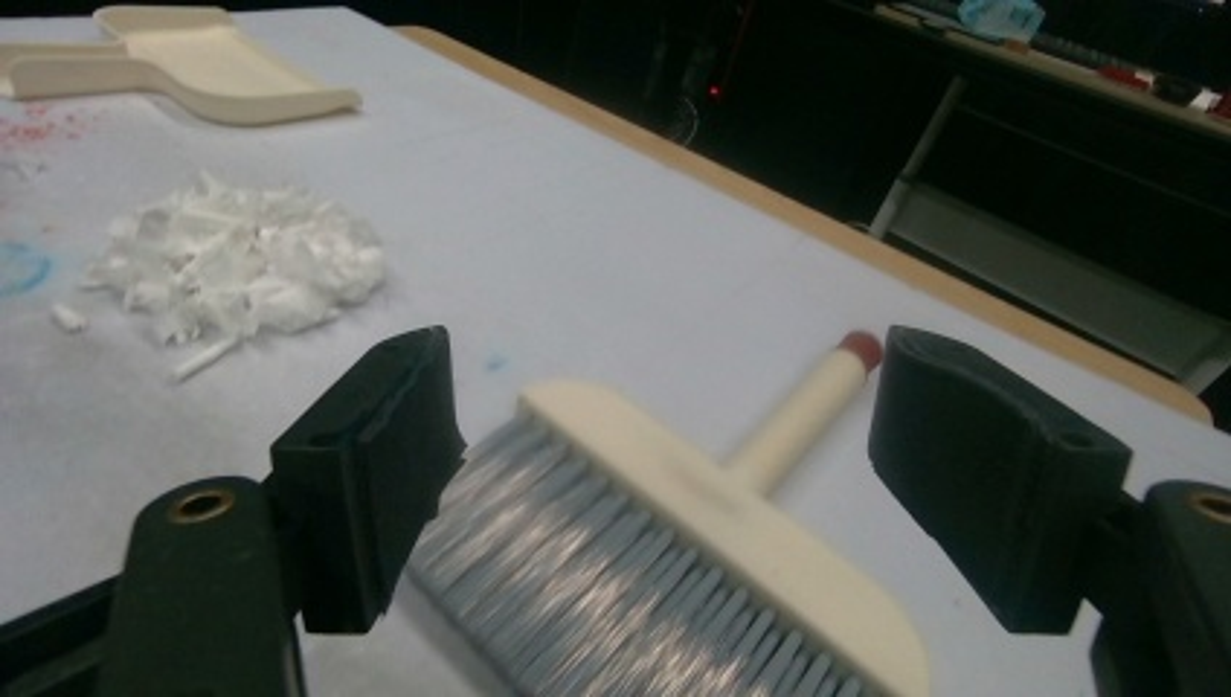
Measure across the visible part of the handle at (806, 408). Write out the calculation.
True span: about 2.1 cm
Endpoints: (791, 394), (825, 426)
Span in the image = sqrt((825 - 791)^2 + (426 - 394)^2) = 47 px
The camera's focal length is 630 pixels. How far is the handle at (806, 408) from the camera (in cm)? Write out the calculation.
Depth = focal length * true span / span in the image = 630 * 2.1 / 47 = 28.1 cm
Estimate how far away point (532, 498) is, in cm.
21.4
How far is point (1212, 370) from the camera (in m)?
1.332
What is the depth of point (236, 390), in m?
0.232
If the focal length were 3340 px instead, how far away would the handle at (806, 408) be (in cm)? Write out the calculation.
Depth = focal length * true span / span in the image = 3340 * 2.1 / 47 = 149.2 cm
